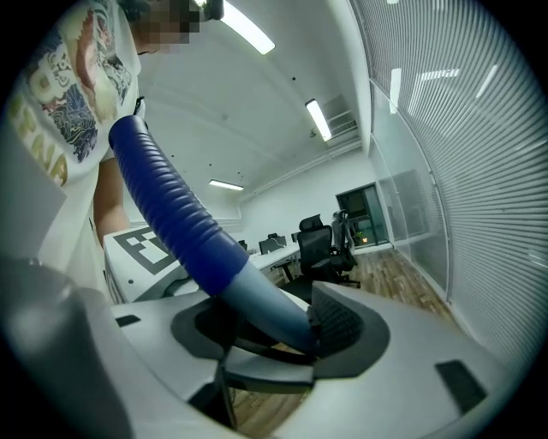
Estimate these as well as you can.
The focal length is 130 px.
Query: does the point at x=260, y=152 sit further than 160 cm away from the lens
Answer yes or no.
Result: Yes
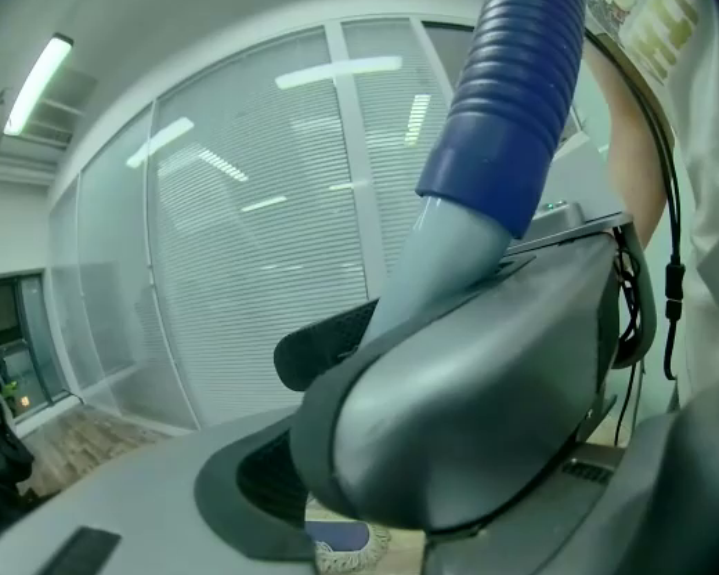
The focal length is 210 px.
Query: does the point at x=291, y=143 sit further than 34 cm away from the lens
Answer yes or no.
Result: Yes
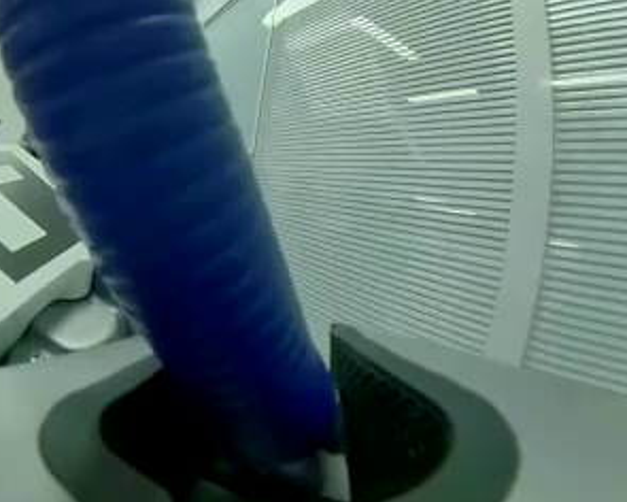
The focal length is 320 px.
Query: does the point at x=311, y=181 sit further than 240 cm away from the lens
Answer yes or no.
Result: No
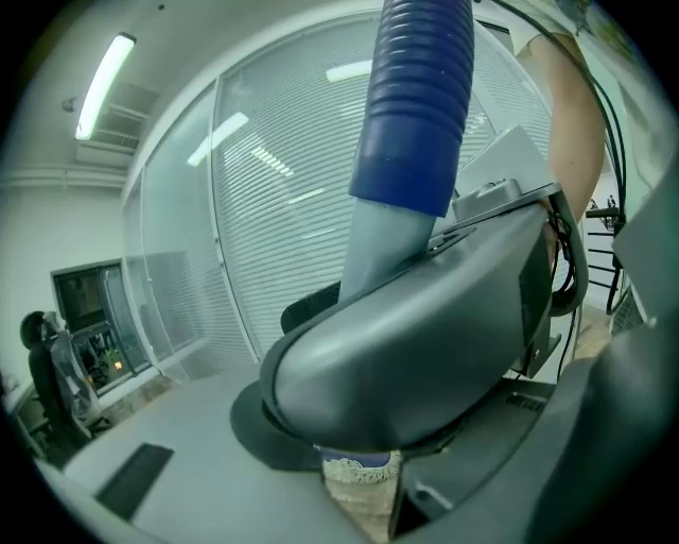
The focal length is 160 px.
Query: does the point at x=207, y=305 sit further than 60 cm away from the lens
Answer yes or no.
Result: Yes
